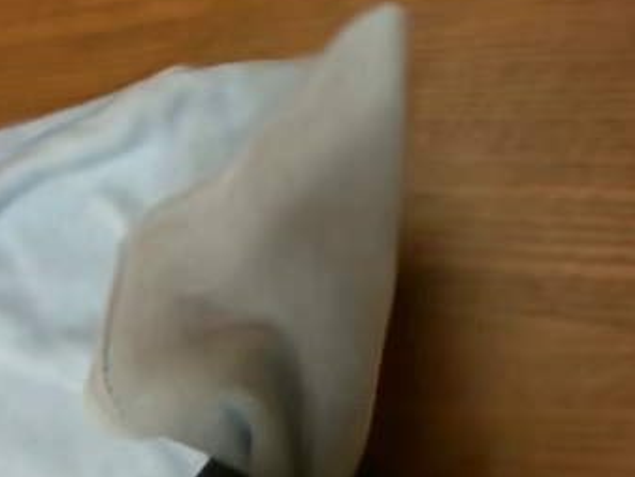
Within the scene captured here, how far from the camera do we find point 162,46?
0.662 ft

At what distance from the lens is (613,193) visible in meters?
0.179

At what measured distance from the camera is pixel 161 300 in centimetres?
17.8

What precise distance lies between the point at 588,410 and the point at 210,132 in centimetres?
14.0

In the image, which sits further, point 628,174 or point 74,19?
point 74,19

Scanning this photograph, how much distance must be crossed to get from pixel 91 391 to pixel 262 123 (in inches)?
3.98

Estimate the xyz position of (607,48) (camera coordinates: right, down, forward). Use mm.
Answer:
(84, -55, 181)

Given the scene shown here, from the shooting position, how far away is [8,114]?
20.9cm

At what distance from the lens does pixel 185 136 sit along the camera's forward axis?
0.640 feet

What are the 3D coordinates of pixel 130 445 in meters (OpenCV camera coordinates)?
(-0.060, 0.066, 0.191)

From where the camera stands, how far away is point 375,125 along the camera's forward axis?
176 millimetres

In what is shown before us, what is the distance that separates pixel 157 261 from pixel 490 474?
117mm

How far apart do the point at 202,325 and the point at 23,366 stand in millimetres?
77

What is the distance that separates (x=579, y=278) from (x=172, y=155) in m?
0.129

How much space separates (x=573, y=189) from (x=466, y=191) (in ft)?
0.099

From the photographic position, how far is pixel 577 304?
0.179 m

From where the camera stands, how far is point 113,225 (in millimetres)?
197

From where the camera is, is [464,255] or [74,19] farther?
[74,19]

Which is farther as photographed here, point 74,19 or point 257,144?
point 74,19

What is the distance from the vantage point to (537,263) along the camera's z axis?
0.595ft

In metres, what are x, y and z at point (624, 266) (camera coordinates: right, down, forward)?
(0.087, 0.008, 0.178)
